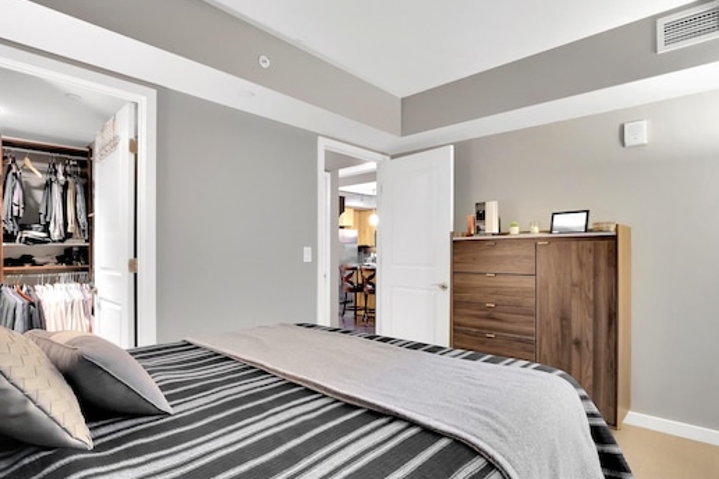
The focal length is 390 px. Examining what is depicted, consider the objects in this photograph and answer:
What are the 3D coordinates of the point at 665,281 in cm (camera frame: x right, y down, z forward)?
(207, 29, 260)

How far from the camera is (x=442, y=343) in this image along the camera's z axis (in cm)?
338

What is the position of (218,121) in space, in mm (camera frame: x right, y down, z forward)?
(-1004, -831, 2836)

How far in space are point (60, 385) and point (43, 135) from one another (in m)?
4.09

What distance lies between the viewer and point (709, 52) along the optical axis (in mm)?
2170

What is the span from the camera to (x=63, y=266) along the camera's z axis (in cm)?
404

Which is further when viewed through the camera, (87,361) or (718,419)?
(718,419)

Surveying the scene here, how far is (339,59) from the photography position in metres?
2.86

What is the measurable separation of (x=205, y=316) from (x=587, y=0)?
9.88 feet

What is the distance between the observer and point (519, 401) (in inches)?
41.6

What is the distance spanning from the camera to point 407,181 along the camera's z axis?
3.77 meters

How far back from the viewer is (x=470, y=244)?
317 centimetres

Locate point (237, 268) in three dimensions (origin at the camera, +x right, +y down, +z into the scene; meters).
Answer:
(-0.90, 0.22, 2.89)

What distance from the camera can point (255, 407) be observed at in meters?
1.04

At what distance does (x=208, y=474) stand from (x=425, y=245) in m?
3.01

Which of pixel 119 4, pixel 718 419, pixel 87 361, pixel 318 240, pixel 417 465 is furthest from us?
pixel 318 240

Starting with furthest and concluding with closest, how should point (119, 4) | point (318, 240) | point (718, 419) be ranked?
point (318, 240) > point (718, 419) > point (119, 4)

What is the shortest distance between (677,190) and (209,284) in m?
3.23

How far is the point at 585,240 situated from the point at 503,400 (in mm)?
1952

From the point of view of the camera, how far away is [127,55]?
2.16 m

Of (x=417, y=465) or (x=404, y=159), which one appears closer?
(x=417, y=465)

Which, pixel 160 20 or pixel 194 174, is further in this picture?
pixel 194 174

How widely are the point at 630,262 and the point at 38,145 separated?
5370mm
